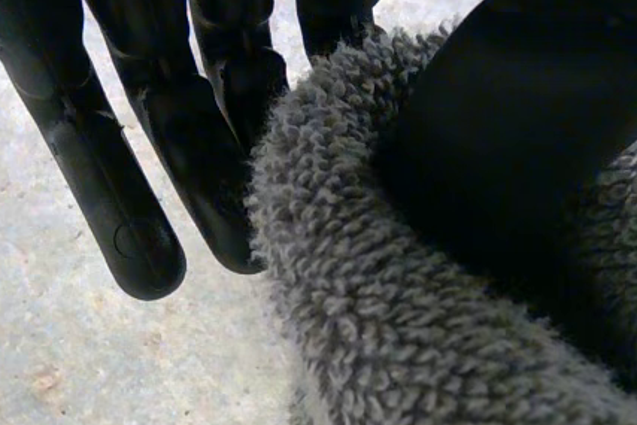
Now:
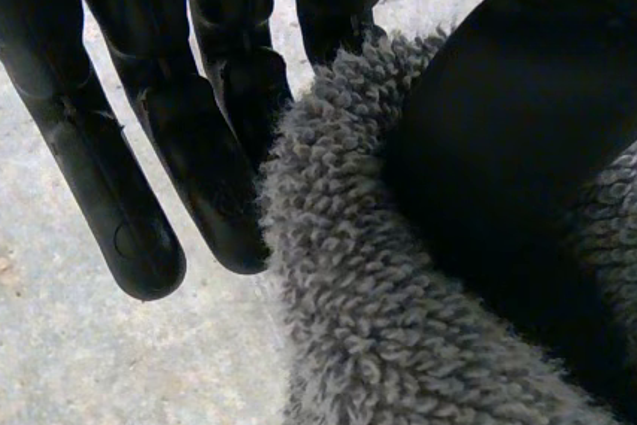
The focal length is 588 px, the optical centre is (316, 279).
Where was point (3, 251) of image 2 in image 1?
[49, 369]
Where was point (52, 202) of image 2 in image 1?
[96, 316]
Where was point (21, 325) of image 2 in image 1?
out of view
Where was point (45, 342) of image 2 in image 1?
out of view
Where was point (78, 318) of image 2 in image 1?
out of view
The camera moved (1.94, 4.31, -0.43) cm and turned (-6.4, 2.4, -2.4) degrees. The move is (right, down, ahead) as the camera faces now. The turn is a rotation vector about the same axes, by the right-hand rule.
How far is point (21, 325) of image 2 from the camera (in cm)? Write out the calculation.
Same point in image 1: out of view, so can't triangulate
Depth ≈ 59.3 cm
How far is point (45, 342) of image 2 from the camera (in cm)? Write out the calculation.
Same point in image 1: out of view, so can't triangulate
Depth ≈ 59.9 cm
